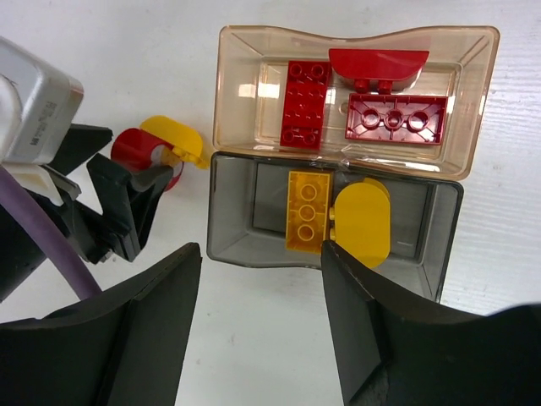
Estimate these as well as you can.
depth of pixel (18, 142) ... 13.5 centimeters
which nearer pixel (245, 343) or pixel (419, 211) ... Pixel (419, 211)
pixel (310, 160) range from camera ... 23.1 centimeters
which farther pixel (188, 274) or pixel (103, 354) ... Pixel (188, 274)
